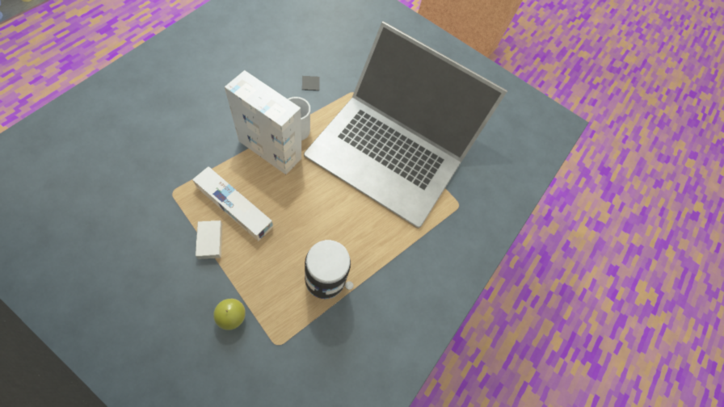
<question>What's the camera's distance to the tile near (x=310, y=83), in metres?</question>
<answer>Approximately 1.123m.</answer>
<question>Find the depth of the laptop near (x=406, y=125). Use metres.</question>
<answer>Approximately 1.079m.</answer>
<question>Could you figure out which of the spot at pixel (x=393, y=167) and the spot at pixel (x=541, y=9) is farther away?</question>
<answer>The spot at pixel (x=541, y=9).</answer>
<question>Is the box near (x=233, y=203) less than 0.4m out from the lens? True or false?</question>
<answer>False.</answer>
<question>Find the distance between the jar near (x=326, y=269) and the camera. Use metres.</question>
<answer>Approximately 0.762m.</answer>
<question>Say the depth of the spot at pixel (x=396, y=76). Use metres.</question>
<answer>Approximately 1.028m.</answer>
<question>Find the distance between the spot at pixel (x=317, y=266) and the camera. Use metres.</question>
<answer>Approximately 0.762m.</answer>
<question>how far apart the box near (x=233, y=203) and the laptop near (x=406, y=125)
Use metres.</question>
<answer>Approximately 0.486m.</answer>
